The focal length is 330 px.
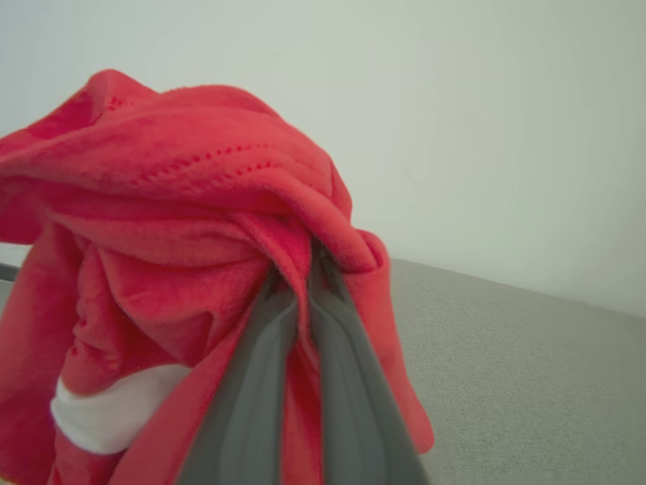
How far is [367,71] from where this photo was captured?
0.46 metres

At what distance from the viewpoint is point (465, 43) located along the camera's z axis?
44.2 cm

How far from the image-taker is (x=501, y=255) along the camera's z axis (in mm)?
618

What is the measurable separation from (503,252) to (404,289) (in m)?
0.27

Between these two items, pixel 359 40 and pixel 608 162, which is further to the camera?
pixel 608 162

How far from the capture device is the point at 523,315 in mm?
488

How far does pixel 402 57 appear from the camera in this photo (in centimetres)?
45.2

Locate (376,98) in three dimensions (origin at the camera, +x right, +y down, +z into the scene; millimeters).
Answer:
(76, -204, 481)

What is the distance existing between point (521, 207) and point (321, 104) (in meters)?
0.36

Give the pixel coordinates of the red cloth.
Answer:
(172, 221)

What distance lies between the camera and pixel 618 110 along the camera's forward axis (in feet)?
1.58

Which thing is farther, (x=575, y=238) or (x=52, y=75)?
(x=575, y=238)

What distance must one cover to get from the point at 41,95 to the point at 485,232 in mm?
761

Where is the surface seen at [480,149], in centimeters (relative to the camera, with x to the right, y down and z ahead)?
(23.3, -13.8, 51.8)

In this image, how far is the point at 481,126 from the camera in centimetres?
50.0

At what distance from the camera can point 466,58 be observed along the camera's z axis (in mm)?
452

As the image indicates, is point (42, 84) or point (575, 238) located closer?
point (42, 84)

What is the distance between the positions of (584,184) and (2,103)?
36.81 inches
